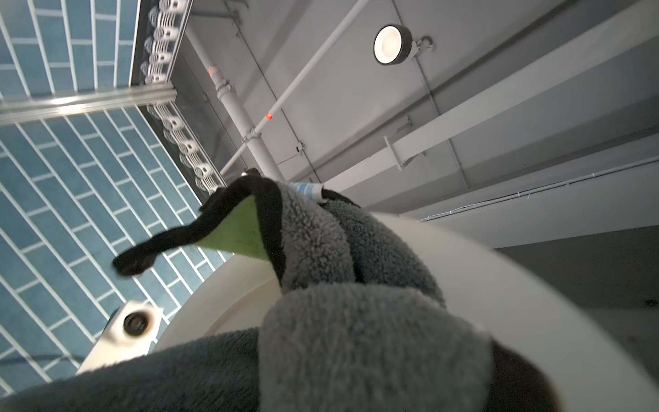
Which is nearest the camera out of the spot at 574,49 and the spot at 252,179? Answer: The spot at 252,179.
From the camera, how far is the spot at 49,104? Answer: 0.533 m.
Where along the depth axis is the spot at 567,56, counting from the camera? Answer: 1.082 m.
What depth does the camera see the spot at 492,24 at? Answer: 1.392 m.
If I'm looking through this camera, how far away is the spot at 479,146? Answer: 1.690 m.
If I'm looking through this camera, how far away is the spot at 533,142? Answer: 1.528 m.
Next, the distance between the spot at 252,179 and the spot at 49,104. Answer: 0.788 m.
